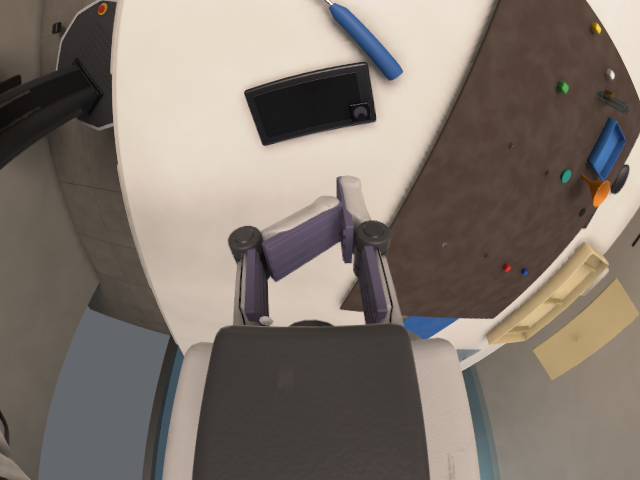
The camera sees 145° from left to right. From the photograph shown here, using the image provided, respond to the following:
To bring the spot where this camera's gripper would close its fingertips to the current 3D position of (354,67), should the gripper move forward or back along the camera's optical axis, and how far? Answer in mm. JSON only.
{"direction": "forward", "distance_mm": 135}

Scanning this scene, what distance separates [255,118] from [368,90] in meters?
0.159

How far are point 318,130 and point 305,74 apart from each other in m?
0.083

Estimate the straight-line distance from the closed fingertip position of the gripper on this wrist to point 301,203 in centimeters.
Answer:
29.9

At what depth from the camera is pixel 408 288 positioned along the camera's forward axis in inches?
22.69

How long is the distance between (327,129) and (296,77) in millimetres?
86

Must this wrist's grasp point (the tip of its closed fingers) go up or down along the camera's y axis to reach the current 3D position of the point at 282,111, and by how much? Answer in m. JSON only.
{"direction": "up", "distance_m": 0.157}

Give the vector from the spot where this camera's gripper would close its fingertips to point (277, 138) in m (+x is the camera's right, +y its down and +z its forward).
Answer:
(-0.061, -0.129, 0.203)

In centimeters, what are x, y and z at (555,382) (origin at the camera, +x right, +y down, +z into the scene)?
(168.4, 101.9, 103.1)

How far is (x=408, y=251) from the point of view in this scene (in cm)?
48.8

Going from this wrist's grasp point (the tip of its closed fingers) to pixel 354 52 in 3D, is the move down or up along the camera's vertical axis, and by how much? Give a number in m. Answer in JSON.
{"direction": "up", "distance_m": 0.228}

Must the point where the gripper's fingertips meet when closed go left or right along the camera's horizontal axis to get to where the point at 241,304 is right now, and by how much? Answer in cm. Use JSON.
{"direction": "left", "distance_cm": 2.7}

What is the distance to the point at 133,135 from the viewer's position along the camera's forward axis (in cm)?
31.6

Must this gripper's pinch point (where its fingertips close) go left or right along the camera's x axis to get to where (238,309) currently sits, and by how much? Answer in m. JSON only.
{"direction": "left", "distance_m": 0.030}

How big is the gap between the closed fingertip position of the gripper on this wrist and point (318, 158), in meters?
0.261

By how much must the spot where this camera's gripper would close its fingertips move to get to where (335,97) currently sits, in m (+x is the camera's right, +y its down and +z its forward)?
(0.020, -0.172, 0.162)

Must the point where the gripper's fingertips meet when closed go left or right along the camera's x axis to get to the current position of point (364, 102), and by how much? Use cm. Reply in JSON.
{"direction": "right", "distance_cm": 5.9}

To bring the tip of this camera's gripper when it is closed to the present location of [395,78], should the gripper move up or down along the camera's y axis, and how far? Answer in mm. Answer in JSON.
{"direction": "up", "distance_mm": 190}

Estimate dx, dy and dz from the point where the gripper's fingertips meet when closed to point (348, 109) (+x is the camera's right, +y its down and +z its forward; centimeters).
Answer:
(3.8, -16.0, 17.4)

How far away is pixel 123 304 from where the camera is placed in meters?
2.060
